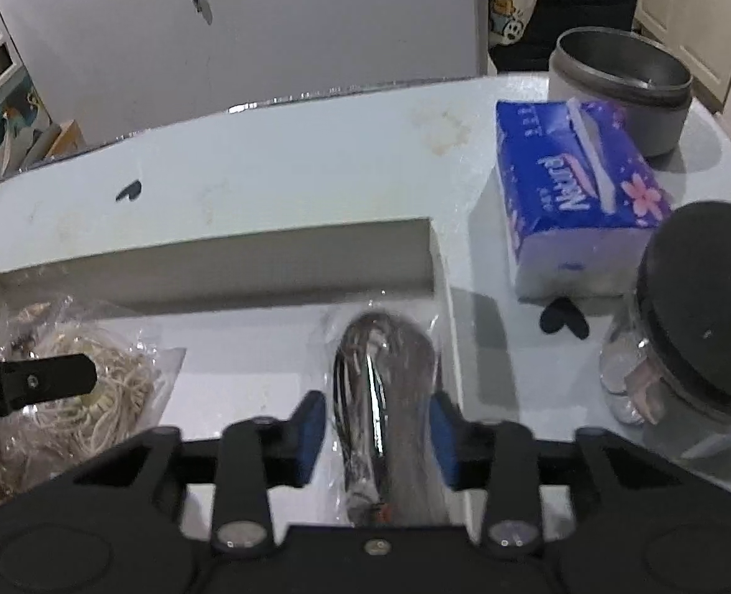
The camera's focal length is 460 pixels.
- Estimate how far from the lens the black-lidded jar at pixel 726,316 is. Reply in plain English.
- Somewhere near 0.131 m.
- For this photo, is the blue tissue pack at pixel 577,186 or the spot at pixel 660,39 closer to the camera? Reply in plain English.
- The blue tissue pack at pixel 577,186 sits closer.
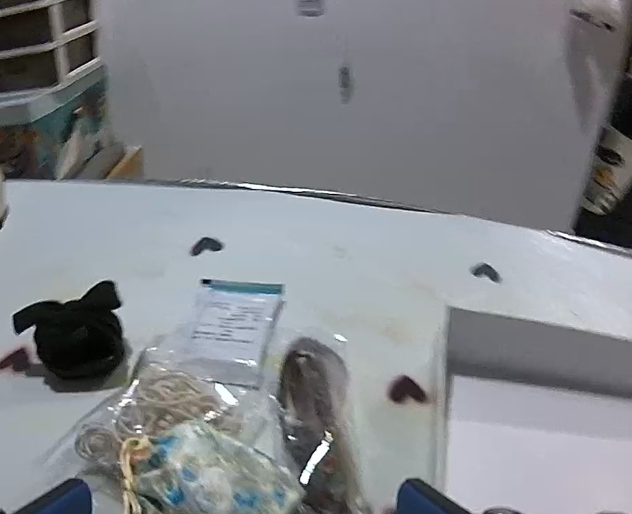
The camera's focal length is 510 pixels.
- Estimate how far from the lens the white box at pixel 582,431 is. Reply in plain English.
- Somewhere near 0.314 m.
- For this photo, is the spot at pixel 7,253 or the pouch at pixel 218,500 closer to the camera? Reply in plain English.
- The pouch at pixel 218,500 sits closer.
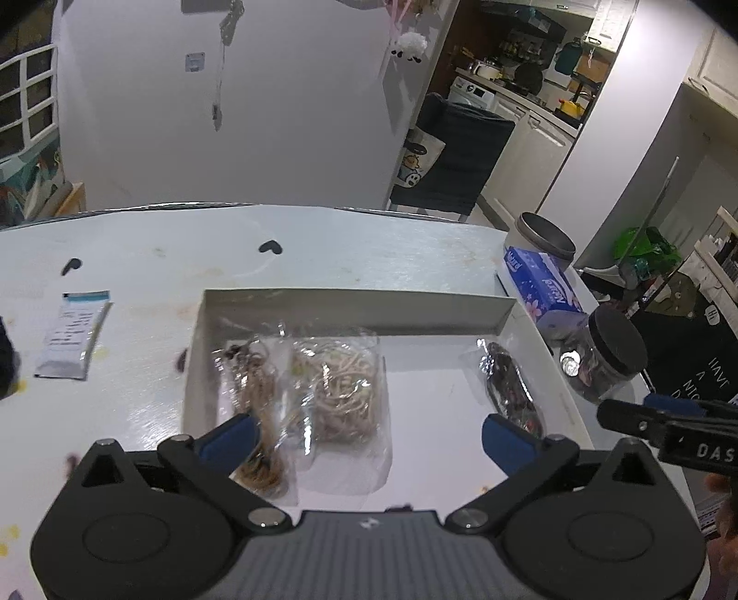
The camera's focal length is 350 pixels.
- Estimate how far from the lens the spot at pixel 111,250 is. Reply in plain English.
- Somewhere near 0.319 m.
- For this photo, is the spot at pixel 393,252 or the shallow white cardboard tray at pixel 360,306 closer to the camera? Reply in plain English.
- The shallow white cardboard tray at pixel 360,306 sits closer.
